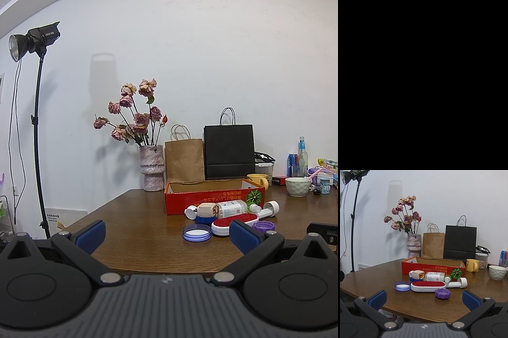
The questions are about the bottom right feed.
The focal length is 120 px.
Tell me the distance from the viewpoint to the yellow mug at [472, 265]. Around 727 millimeters.
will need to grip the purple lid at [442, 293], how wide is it Around 54 millimeters.
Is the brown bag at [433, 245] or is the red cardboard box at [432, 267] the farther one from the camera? The brown bag.
